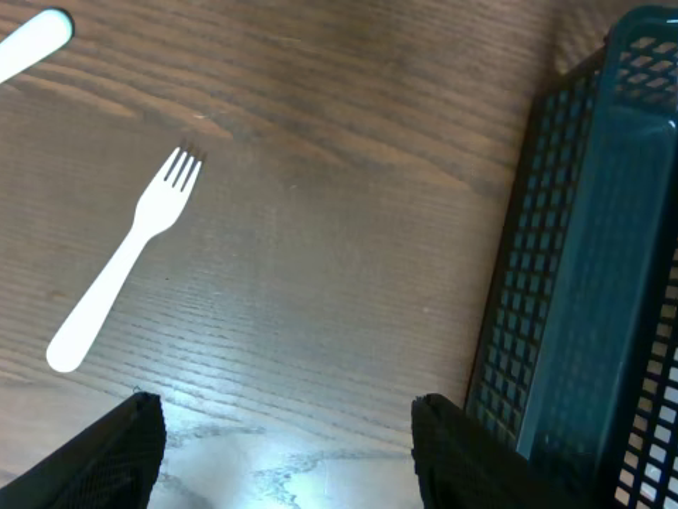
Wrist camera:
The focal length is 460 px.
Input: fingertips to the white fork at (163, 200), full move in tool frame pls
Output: left: 75 millimetres / down: 25 millimetres / forward: 206 millimetres
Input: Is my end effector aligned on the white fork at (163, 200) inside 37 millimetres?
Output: no
